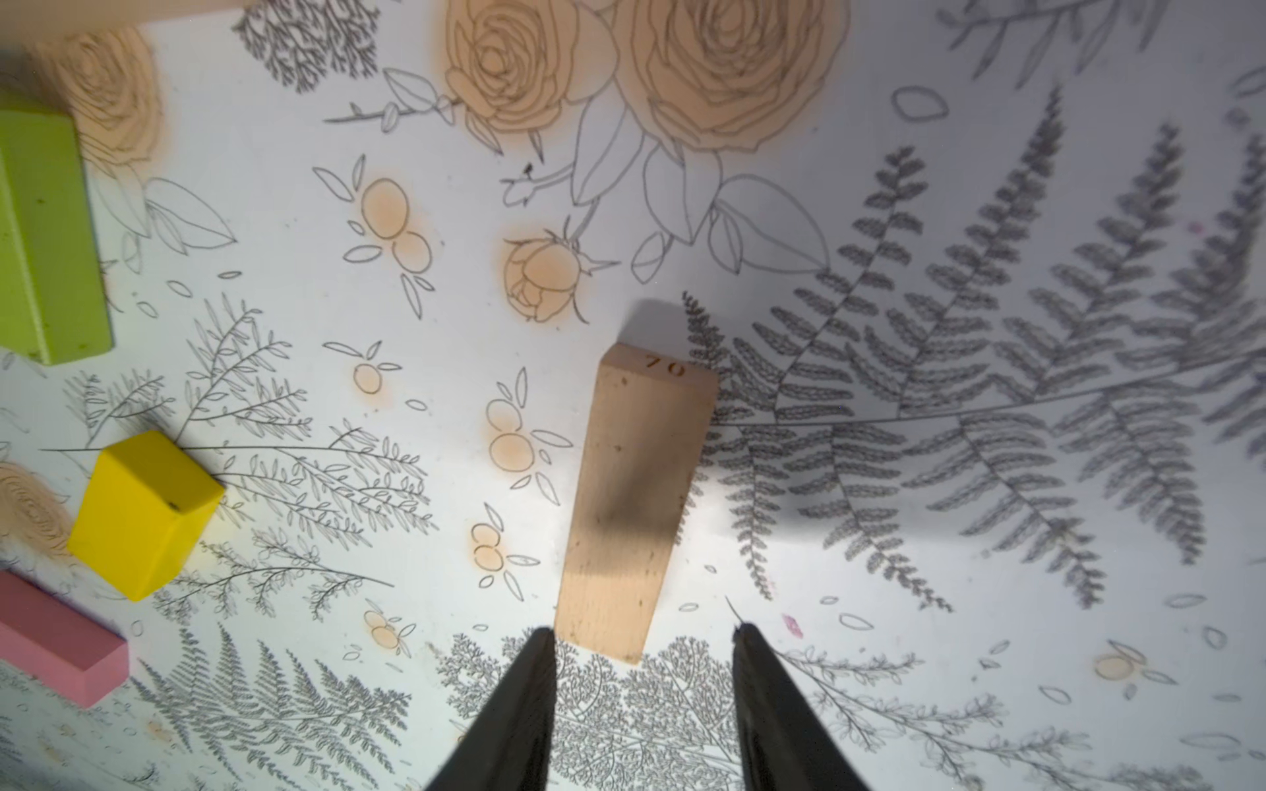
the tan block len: 3.0 inches
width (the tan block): 1.0 inches
